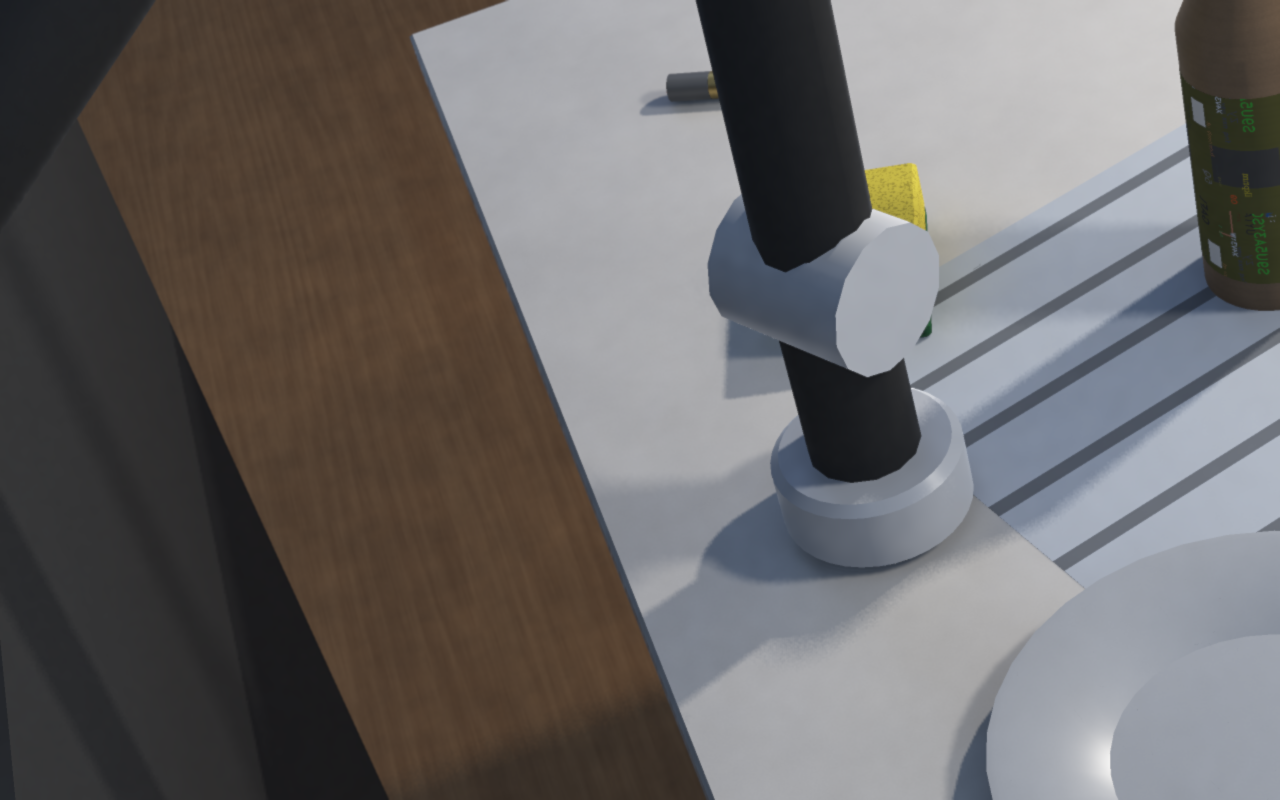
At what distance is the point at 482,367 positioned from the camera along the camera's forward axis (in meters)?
2.340

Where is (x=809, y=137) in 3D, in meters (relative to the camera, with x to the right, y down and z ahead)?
(0.060, -0.093, 0.914)

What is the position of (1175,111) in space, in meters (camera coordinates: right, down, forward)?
(0.251, -0.135, 1.210)

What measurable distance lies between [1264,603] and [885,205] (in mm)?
285

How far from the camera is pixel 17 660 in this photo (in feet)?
2.567

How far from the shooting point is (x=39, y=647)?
821mm

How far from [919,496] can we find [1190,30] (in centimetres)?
21.4

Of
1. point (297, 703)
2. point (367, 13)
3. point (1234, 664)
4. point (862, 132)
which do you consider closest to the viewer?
point (1234, 664)

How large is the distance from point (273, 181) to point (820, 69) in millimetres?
1812

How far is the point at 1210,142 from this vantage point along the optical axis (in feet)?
3.429

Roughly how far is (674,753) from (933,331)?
0.860 metres

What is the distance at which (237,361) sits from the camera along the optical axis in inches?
95.91

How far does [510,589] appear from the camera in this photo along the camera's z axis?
2.110m

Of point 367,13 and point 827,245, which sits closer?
point 827,245

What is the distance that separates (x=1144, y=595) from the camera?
3.175ft

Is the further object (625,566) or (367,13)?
(367,13)

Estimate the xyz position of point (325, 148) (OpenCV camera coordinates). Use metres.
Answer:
(-0.327, -0.261, 2.680)

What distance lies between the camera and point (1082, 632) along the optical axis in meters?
0.961

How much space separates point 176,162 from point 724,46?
75.16 inches

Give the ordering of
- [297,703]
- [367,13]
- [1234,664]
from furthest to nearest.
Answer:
1. [367,13]
2. [297,703]
3. [1234,664]

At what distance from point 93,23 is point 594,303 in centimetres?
51.4

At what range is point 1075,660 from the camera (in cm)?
95.3
